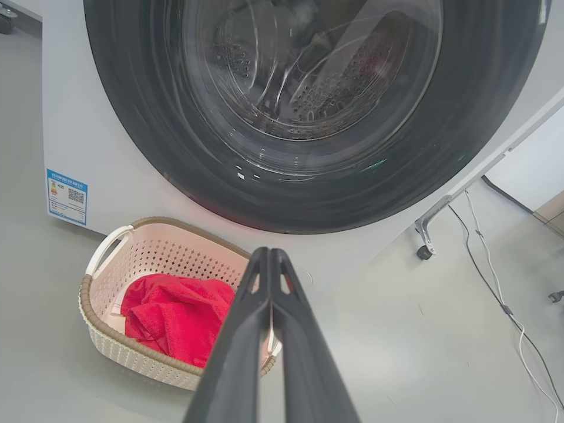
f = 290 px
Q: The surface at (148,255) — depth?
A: 50.1 centimeters.
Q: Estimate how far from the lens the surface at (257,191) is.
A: 41.1 centimeters.
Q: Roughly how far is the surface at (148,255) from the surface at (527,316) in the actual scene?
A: 172.6 centimeters.
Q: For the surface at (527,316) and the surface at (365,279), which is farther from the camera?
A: The surface at (527,316).
